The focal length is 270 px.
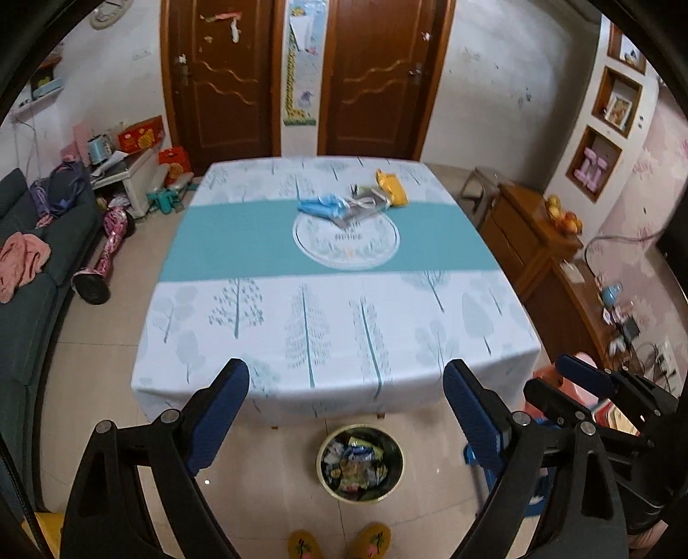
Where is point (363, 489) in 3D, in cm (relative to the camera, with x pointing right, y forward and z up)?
(6.1, 63.3, -59.9)

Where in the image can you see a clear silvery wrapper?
(364, 204)

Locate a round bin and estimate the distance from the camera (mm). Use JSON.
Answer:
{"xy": [360, 464], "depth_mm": 661}

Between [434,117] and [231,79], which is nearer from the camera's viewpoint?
[231,79]

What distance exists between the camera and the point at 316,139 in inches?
72.30

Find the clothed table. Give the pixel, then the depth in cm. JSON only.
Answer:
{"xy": [344, 335], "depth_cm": 35.5}

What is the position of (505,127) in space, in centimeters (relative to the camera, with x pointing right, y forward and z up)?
(157.2, 182.6, 157.8)

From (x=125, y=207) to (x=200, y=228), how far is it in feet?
5.223

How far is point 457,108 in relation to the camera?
1.702 meters

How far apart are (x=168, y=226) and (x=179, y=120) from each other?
95.7 centimetres

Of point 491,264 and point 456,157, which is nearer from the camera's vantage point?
point 491,264

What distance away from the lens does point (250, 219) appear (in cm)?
49.3

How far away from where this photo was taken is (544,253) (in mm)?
1009

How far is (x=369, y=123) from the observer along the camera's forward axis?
1937 millimetres

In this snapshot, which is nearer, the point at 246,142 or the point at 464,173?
the point at 246,142

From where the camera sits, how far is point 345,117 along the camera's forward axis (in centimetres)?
186.1

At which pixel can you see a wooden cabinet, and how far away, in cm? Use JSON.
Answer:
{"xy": [538, 253], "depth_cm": 103.4}

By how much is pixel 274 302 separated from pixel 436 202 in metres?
0.461

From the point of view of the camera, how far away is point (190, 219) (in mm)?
485

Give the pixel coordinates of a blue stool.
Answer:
(490, 468)

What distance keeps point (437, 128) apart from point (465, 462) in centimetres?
235.1

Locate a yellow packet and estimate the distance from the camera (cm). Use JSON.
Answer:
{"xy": [391, 188], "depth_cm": 54.0}

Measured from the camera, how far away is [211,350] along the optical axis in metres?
0.319
